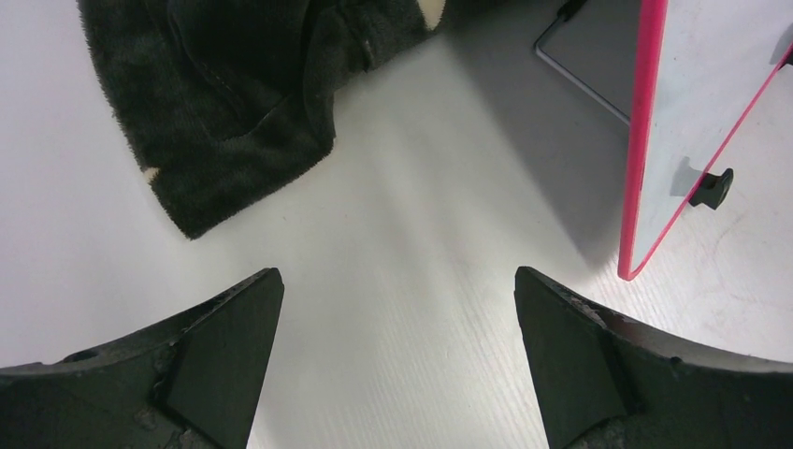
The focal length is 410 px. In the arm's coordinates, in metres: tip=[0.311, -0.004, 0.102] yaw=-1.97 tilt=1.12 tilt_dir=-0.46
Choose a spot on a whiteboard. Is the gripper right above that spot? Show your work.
Whiteboard: pixel (714, 42)
Going straight down, the gripper lands at: (378, 293)
Offset right in the picture ~ 0.130 m
Offset up in the picture ~ 0.095 m
Picture right, in the arm's axes = (cos(yaw), sin(yaw)) = (cos(-1.97), sin(-1.97)) = (-0.389, -0.921)
Picture up, in the arm's axes = (-sin(yaw), cos(yaw)) = (0.921, -0.389)
Move = offset right * picture right + offset up * picture up = 0.130 * (-0.389, -0.921) + 0.095 * (0.921, -0.389) = (0.037, -0.157) m
Goal = tip + move = (0.311, -0.004) + (0.037, -0.157) = (0.348, -0.161) m
Length of the move = sqrt(0.037**2 + (-0.157)**2) = 0.161 m
Lined up (within 0.02 m)? 0.161 >= 0.02, so no
